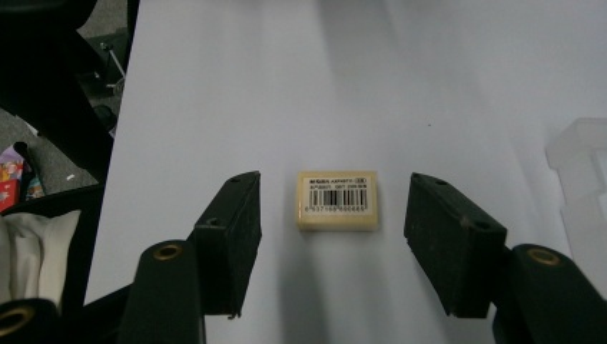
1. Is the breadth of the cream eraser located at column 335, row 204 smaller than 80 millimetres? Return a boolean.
true
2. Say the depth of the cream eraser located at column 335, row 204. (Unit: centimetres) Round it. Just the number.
12
